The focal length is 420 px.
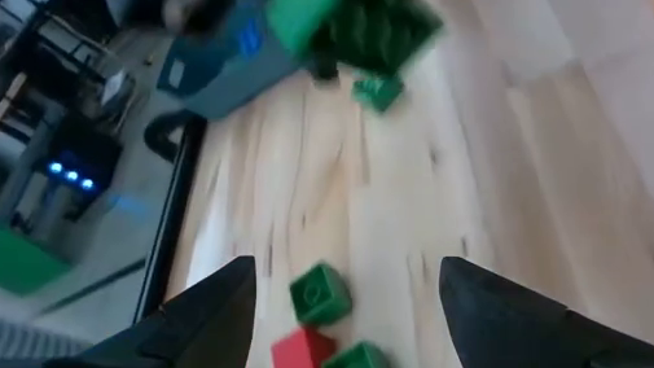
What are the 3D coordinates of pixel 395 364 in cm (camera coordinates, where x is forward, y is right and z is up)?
(23.7, 3.9, -10.4)

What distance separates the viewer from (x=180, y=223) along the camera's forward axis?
1.562 feet

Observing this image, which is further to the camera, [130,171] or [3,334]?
[130,171]

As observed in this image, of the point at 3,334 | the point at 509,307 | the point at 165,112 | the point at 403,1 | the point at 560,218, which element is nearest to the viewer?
the point at 509,307

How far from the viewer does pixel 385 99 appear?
13.97 inches

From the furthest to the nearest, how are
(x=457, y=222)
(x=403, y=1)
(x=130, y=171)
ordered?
(x=130, y=171), (x=457, y=222), (x=403, y=1)

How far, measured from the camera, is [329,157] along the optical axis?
0.373 metres

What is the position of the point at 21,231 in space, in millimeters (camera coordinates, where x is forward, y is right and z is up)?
(3052, -2308, -356)

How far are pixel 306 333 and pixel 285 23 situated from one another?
7.30 inches

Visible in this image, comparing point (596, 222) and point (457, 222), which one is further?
point (457, 222)

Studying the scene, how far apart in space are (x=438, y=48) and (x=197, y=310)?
33.8cm

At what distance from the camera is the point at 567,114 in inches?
10.04

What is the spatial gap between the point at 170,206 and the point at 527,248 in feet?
1.281

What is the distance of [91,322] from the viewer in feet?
7.919

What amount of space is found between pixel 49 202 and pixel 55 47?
1.810m

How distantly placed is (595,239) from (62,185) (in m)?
4.067

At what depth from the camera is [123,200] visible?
3.094 meters

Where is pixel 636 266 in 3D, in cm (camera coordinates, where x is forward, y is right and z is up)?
(19.4, 14.2, -3.8)

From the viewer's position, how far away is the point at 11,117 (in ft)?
10.860

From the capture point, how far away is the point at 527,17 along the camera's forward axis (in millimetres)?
315

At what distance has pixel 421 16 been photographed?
13.7 cm

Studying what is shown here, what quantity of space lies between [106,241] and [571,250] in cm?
317.4

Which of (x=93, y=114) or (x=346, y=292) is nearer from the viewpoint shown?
(x=346, y=292)
